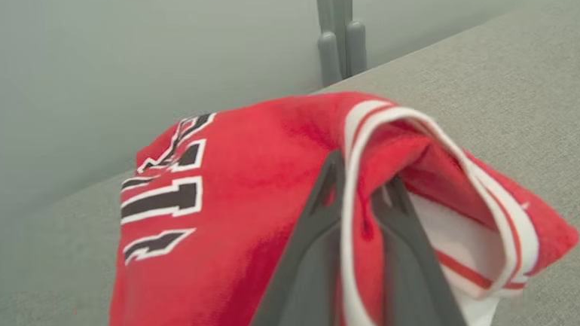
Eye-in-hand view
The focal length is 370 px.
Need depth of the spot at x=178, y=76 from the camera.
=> About 64.9 centimetres from the camera.
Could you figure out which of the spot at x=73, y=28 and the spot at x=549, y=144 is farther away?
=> the spot at x=73, y=28
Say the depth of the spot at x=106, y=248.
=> Approximately 36.7 centimetres.
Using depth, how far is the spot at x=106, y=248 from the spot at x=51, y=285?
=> Around 5.3 centimetres, point to point.
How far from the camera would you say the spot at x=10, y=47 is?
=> 51.5 centimetres, roughly.
